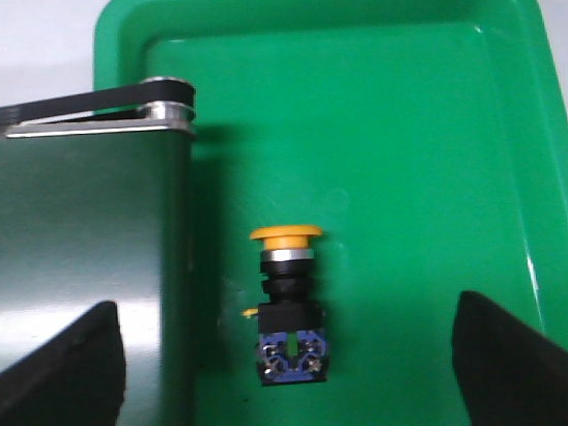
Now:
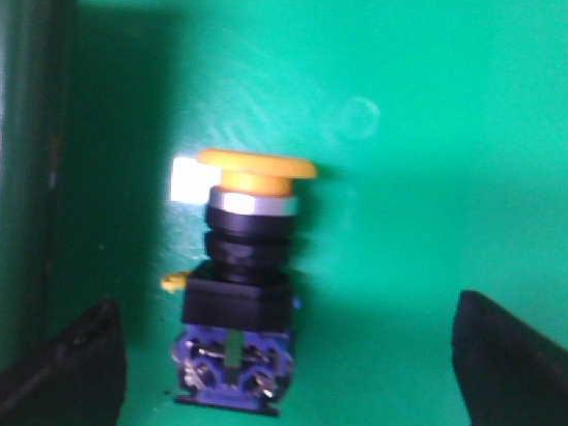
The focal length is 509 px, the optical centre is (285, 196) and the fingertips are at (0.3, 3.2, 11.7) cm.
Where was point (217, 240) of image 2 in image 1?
[272, 280]
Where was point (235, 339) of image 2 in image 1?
[293, 338]
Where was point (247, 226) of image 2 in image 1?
[288, 267]
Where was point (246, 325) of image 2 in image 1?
[297, 327]
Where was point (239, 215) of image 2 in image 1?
[282, 261]
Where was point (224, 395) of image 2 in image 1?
[291, 375]
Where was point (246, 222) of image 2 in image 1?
[287, 264]
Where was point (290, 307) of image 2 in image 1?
[320, 314]
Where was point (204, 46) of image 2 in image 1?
[240, 175]
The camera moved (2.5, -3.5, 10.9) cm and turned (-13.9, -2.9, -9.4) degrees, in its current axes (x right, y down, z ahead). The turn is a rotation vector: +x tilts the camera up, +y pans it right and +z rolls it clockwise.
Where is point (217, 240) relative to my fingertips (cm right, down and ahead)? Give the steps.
Match in image 1: (272, 280)
Lens distortion: small
Without the rotation = (272, 280) rotated by (13.9, 2.9, 9.4) degrees = (294, 155)
Shift in y = 155 - 240 = -85 px
Pixels from centre = 155 - 196 = -41 px
Depth = (focal length × move down - pixels from centre × move ahead) / shift = (509 × (-3.5) - (-41) × 10.9) / (-85) = (-1781.5 - (-446.9)) / (-85) = -1334.6 / (-85) = 15.7 cm
Right of the camera = (x - centre x) × depth / focal length = (217 - 285) × 15.7 / 509 = -2.1 cm
Down from the camera = (y - centre y) × depth / focal length = (240 - 196) × 15.7 / 509 = 1.4 cm
From the fingertips = (right, down, depth) - fingertips = (-2.1, 1.4, 15.7) - (0.3, 3.2, 11.7) = (-2.4, -1.8, 4.0) cm
If I closed now, would that point be between the fingertips? no
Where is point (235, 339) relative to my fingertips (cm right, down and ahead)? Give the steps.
Match in image 1: (293, 338)
Lens distortion: small
Without the rotation = (293, 338) rotated by (13.9, 2.9, 9.4) degrees = (305, 213)
Shift in y = 213 - 339 = -126 px
Pixels from centre = 213 - 196 = 17 px
Depth = (focal length × move down - pixels from centre × move ahead) / shift = (509 × (-3.5) - 17 × 10.9) / (-126) = (-1781.5 - 185.3) / (-126) = -1966.8 / (-126) = 15.6 cm
Right of the camera = (x - centre x) × depth / focal length = (235 - 285) × 15.6 / 509 = -1.5 cm
Down from the camera = (y - centre y) × depth / focal length = (339 - 196) × 15.6 / 509 = 4.4 cm
From the fingertips = (right, down, depth) - fingertips = (-1.5, 4.4, 15.6) - (0.3, 3.2, 11.7) = (-1.8, 1.2, 3.9) cm
If I closed now, would that point be between the fingertips? no
